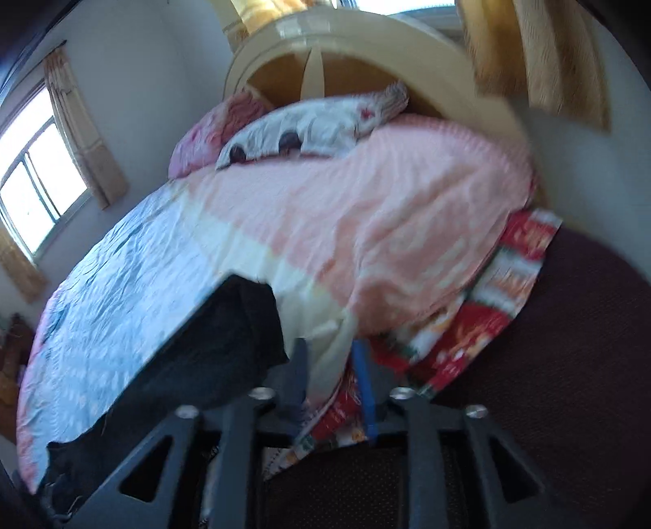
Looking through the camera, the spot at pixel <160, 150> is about 1675 millimeters away.
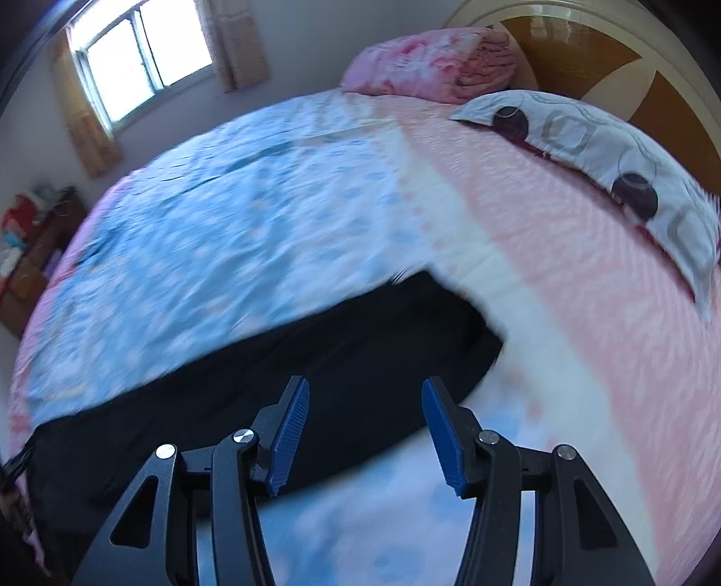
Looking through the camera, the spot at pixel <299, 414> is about 97 millimeters away.
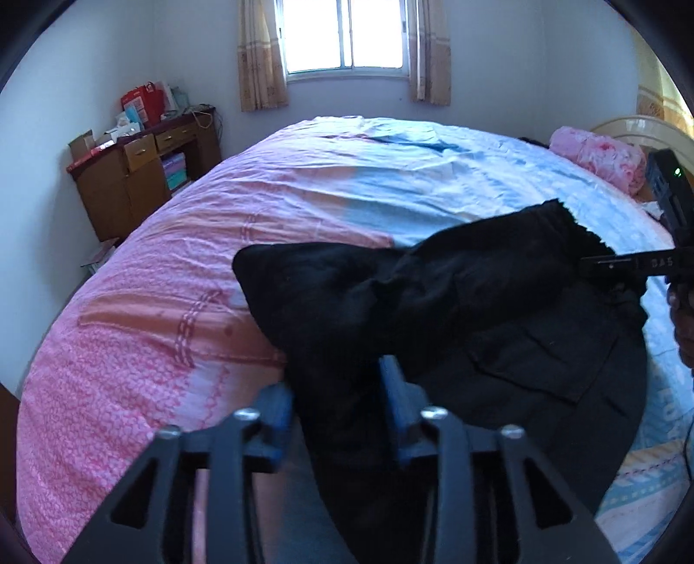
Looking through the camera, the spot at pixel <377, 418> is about 96 millimeters away.
